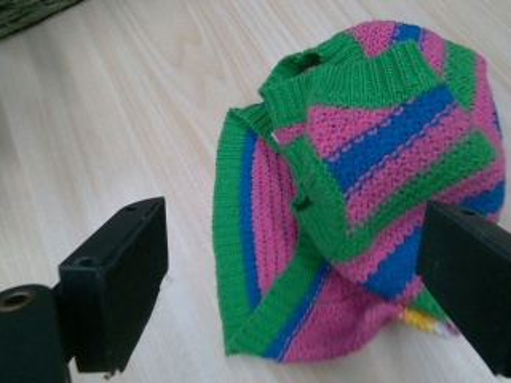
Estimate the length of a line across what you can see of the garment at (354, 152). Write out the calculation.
True size ≈ 15.4 cm
Edge pixels: (345, 31), (370, 338)
Size in the image = √((370 - 345)² + (338 - 31)²) = 308 px
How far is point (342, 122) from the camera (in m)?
0.14
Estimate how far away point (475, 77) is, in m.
0.17
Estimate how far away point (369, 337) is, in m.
0.16
